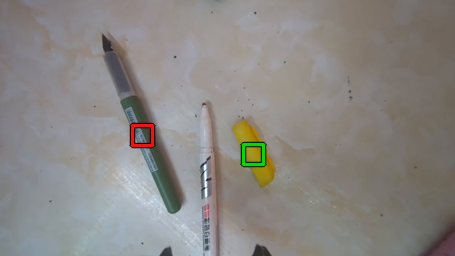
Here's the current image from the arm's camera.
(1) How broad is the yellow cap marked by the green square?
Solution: 0.015m
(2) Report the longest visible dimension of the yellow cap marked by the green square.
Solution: 0.041m
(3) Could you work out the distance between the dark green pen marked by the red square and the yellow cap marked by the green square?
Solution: 0.074m
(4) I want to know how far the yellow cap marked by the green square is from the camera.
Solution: 0.126m
